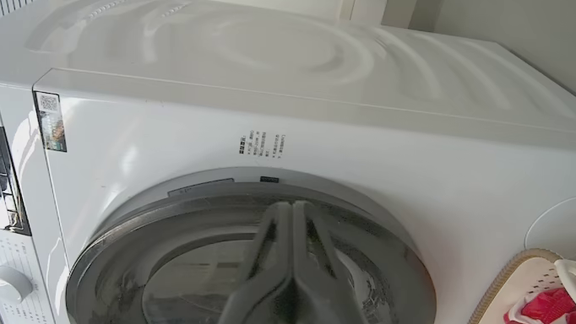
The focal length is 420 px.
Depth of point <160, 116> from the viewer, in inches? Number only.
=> 15.9
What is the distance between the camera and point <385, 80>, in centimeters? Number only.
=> 54.3
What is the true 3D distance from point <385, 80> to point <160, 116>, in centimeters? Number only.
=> 29.2
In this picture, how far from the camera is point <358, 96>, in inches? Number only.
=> 18.8
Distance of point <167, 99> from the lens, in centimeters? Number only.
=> 40.2
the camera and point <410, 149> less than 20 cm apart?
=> no
